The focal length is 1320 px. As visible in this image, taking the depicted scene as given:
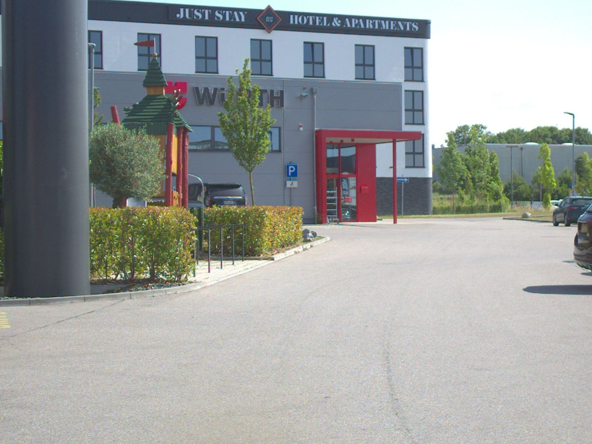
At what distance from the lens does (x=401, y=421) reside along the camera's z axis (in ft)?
29.7

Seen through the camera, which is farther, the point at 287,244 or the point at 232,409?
the point at 287,244

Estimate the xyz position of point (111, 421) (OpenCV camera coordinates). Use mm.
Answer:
(-1252, 1343, 8962)

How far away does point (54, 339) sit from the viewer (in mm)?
13635

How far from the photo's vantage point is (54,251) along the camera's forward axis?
18.5 meters

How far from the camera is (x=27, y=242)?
18600 millimetres

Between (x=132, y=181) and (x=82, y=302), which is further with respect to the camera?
(x=132, y=181)

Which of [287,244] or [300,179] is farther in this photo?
[300,179]

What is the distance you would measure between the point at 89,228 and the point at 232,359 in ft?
22.8

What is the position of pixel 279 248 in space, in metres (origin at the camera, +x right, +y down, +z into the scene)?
(-0.39, 0.61, 30.47)

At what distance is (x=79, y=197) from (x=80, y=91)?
1.50 meters

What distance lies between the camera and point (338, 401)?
389 inches

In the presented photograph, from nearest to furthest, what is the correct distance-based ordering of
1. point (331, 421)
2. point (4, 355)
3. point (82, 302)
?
point (331, 421) < point (4, 355) < point (82, 302)

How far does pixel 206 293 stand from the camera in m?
19.0

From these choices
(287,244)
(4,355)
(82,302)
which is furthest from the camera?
(287,244)

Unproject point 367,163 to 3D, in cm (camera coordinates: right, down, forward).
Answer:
(363, -294, 6685)

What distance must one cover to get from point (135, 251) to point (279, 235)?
31.2ft

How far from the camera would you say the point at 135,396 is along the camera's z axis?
1011 centimetres

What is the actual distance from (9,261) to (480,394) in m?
11.5

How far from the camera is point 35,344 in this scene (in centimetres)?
1323

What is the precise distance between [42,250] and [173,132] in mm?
15573

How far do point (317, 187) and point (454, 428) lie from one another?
172 feet

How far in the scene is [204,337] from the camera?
1400 cm
